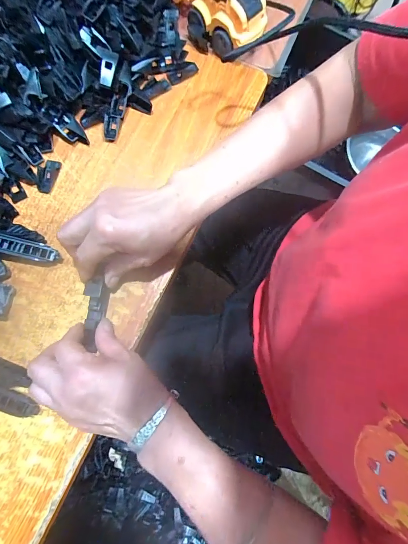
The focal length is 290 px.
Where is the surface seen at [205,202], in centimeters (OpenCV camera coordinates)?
(0.2, -6.6, 27.6)

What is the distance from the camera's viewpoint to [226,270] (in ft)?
1.534

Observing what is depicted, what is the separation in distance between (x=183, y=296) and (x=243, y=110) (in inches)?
10.88

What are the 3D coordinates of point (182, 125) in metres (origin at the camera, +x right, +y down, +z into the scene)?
(-0.028, -0.189, 0.376)

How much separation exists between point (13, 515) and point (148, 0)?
608 mm

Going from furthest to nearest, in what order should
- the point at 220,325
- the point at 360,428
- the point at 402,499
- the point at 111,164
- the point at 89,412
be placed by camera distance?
the point at 220,325
the point at 111,164
the point at 89,412
the point at 360,428
the point at 402,499

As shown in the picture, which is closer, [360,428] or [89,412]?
[360,428]

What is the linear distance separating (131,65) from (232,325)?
0.379m

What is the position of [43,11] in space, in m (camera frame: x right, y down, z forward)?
(-0.189, -0.306, 0.342)

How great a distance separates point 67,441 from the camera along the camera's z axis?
0.297 metres

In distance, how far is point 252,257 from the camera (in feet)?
1.518

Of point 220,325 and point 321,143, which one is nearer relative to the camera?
point 321,143

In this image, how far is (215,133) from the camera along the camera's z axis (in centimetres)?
37.4

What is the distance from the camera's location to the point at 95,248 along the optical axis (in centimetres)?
25.9

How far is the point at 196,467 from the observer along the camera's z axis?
9.29 inches

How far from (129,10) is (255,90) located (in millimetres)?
178

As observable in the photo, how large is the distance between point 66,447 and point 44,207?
26.8 centimetres

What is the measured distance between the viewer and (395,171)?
211 millimetres

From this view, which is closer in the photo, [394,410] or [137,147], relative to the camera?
[394,410]

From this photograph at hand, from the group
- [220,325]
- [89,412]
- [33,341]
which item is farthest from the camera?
[220,325]

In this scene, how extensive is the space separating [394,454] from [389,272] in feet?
0.355

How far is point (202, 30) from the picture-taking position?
1.281 feet

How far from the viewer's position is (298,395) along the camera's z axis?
25.6 cm
